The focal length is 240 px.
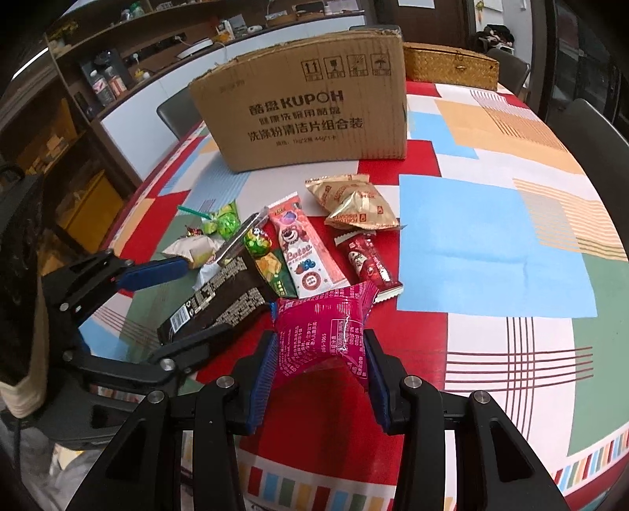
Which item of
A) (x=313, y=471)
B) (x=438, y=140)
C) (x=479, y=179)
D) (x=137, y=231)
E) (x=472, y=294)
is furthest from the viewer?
(x=137, y=231)

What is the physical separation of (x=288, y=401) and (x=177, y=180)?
1.306ft

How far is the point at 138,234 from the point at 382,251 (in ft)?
1.176

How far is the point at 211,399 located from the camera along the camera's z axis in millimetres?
64

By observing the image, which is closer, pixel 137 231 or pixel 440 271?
pixel 440 271

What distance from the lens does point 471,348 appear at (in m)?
0.139

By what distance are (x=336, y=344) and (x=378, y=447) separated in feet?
0.306

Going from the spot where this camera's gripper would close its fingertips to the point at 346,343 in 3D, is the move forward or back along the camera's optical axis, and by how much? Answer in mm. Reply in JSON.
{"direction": "back", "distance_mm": 36}

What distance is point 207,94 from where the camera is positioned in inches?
7.77

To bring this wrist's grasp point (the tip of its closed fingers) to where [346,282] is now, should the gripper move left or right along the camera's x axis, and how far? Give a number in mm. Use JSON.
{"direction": "right", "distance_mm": 21}

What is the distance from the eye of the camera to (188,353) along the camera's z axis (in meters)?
0.111

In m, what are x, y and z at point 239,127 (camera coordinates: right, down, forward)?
(-0.092, -0.169, 0.238)

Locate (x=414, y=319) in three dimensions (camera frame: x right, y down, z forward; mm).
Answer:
(69, 34, 161)

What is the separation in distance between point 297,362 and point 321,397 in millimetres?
65

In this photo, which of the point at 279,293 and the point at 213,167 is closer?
the point at 279,293

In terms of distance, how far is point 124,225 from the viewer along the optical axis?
0.335 metres

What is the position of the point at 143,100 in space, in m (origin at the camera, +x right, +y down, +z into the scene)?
(-0.789, -0.774, 0.668)

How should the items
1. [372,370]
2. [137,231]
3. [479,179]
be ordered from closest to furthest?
[372,370]
[479,179]
[137,231]

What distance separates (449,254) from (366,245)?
72 mm

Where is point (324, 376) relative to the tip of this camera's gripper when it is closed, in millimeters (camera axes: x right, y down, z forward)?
(4, 35, 25)

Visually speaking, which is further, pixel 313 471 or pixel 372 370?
pixel 313 471

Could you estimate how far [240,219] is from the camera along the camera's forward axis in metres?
0.257

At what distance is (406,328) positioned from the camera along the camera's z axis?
159 millimetres

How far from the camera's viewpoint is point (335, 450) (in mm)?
126

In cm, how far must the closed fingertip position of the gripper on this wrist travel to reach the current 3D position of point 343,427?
6.7

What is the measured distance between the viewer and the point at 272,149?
0.872ft
